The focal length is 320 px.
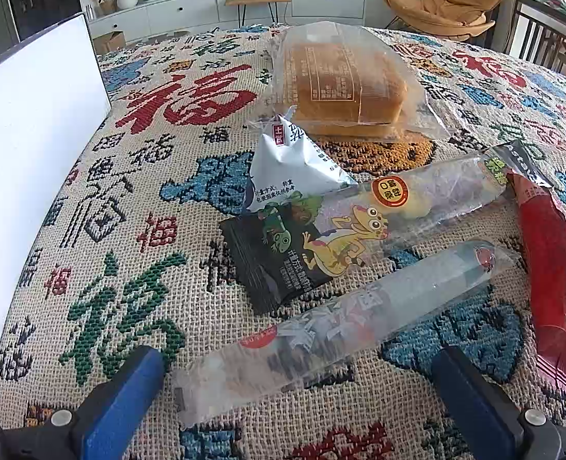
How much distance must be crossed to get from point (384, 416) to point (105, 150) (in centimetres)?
23.9

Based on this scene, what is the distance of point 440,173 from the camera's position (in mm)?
151

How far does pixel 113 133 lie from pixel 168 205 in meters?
0.12

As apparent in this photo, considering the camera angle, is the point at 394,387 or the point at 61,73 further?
the point at 61,73

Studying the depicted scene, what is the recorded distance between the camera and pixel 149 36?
2188mm

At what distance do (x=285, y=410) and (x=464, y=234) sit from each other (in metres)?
0.12

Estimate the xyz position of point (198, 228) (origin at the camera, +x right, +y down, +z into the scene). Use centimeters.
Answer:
(-4.1, -0.1, 15.1)

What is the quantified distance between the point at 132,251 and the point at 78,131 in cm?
13.3

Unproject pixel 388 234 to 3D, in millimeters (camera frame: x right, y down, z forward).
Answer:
(46, 1, 133)

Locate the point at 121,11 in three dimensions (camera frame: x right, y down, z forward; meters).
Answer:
(-1.377, -1.889, 1.978)

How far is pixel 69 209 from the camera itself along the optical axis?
17.0cm

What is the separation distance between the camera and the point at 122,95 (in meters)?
0.28

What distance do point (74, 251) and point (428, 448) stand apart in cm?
18.9

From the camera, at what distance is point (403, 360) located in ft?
0.35

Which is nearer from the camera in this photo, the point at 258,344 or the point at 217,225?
the point at 258,344

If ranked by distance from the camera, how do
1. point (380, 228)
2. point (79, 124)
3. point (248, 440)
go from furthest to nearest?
1. point (79, 124)
2. point (380, 228)
3. point (248, 440)

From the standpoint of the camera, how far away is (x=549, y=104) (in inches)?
11.14

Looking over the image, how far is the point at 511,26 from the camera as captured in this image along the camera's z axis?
4.992 ft

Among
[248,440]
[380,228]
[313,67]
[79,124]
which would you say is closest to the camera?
[248,440]

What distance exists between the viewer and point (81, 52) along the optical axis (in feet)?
0.62

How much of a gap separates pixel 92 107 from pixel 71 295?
0.17 metres

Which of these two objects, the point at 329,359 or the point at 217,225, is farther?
the point at 217,225

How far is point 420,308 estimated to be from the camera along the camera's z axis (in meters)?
0.11
